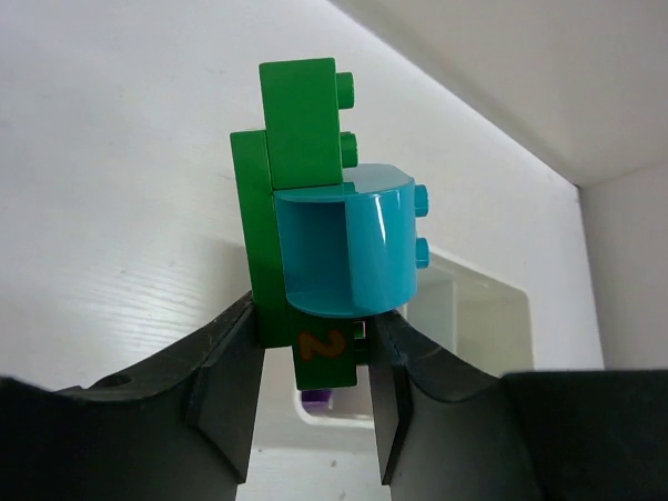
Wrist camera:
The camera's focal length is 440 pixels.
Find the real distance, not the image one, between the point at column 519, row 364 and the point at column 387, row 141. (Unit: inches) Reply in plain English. Estimated: 11.0 inches.
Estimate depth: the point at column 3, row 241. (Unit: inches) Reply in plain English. Roughly 10.2 inches from the viewpoint.
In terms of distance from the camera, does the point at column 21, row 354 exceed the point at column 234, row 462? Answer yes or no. Yes.
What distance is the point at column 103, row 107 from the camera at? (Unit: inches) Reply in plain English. Looks like 12.5 inches.
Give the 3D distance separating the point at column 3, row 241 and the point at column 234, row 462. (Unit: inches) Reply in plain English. It's about 9.7 inches.
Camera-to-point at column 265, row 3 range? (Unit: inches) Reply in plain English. Looks like 17.4 inches.
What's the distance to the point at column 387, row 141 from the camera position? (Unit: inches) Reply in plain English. Looks like 19.9 inches.
